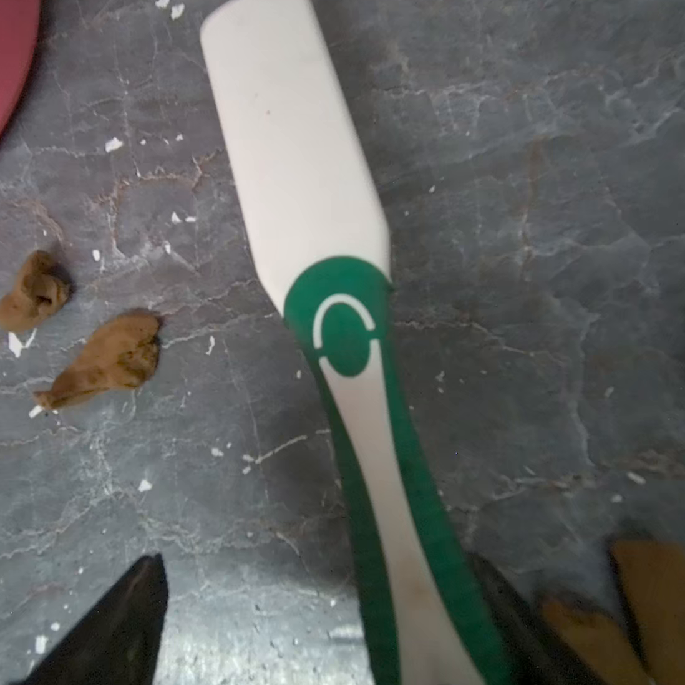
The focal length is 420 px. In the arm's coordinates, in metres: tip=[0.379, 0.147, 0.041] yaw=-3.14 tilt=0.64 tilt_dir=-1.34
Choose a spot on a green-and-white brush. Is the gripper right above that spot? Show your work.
Green-and-white brush: at (309, 174)
Where the gripper would land: (336, 533)
Error right in the image ≈ -0.004 m
Error up in the image ≈ 0.093 m
Image right, in the arm's axes = (cos(yaw), sin(yaw)) = (cos(-3.14), sin(-3.14)) = (-1.000, -0.002)
Image up, in the arm's axes = (-sin(yaw), cos(yaw)) = (0.002, -1.000)
Move = error right × image right + error up × image up = -0.004 × (-1.000, -0.002) + 0.093 × (0.002, -1.000) = (0.004, -0.093) m
New position = tip + move = (0.379, 0.147) + (0.004, -0.093) = (0.383, 0.054) m
Distance to move = √(0.004² + (-0.093)²) = 0.093 m
Lined up (within 0.02 m)? 0.093 ≥ 0.02, so no
